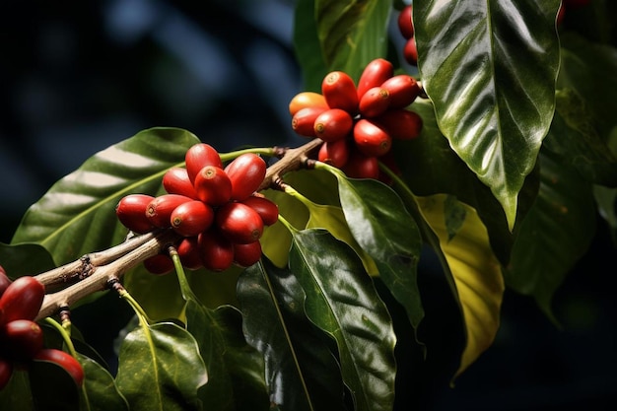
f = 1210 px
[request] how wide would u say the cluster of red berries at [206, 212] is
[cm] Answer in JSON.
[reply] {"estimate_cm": 4.5}
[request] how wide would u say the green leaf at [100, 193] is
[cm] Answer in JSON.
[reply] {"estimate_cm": 2.9}
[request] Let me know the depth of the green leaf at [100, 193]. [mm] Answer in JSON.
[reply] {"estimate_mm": 430}
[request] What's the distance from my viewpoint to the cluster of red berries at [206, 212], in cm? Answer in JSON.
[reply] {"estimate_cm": 36.3}
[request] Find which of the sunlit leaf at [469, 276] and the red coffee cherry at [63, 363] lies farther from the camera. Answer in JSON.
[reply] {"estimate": "sunlit leaf"}
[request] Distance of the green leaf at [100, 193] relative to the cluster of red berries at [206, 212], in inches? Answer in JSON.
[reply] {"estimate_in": 3.2}
